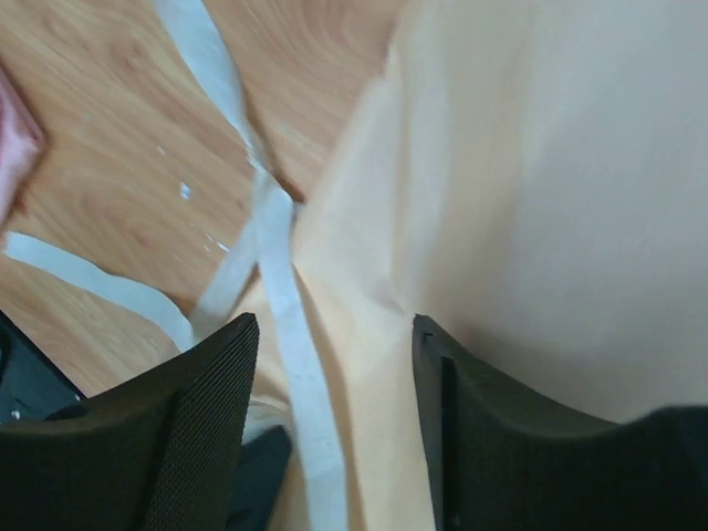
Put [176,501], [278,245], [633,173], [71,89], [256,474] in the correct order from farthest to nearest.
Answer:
[71,89] → [278,245] → [256,474] → [633,173] → [176,501]

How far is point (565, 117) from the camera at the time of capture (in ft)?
0.605

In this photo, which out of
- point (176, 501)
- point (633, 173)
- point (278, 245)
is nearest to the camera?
point (176, 501)

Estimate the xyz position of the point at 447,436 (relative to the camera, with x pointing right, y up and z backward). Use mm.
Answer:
(19, -35, -98)

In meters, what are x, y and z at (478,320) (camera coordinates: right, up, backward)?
(0.058, -0.026, -0.222)

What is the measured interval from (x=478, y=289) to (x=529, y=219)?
0.127 feet

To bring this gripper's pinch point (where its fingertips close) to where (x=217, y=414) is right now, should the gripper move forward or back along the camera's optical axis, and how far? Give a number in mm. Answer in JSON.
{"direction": "back", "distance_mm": 44}

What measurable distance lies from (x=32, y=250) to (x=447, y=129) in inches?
13.54

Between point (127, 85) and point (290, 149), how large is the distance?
120mm

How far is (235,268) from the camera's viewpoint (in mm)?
289

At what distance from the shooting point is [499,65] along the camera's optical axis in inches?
7.50

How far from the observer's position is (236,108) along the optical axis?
10.14 inches

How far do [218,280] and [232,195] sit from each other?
5.7 centimetres

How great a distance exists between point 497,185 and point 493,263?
3.4 cm

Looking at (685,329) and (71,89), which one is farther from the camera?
(71,89)

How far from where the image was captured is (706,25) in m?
0.160

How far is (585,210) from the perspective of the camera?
0.191m

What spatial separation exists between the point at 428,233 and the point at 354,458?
14.0 cm

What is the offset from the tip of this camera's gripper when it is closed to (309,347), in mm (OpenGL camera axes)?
(-19, -27, -116)

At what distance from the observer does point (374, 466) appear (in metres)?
0.267

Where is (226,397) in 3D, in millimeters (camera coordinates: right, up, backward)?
(-30, -31, -111)

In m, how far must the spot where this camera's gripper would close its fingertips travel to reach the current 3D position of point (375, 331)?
0.101

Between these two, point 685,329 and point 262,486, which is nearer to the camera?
point 685,329

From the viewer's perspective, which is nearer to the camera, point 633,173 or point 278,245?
point 633,173

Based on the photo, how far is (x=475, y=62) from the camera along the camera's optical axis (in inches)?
7.63

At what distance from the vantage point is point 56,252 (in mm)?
362

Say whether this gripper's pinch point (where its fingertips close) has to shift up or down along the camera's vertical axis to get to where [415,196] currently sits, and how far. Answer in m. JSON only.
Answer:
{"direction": "up", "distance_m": 0.050}
